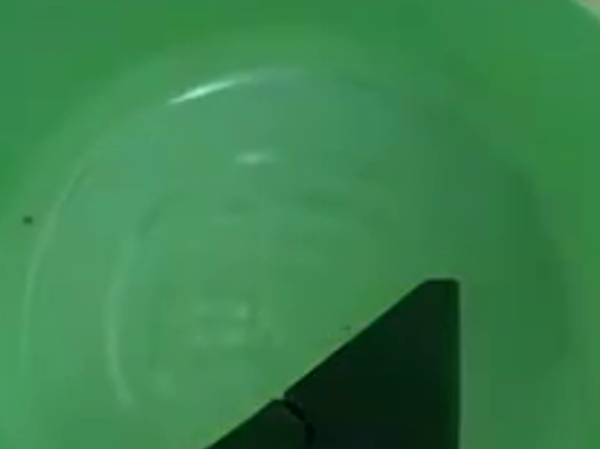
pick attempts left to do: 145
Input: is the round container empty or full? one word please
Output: empty
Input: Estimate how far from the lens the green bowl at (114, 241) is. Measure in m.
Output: 0.149
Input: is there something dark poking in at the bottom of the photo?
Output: yes, there is
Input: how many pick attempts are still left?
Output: 145 pick attempts
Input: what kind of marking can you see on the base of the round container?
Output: it has faint, curved ring-like lines with a few shiny highlights.
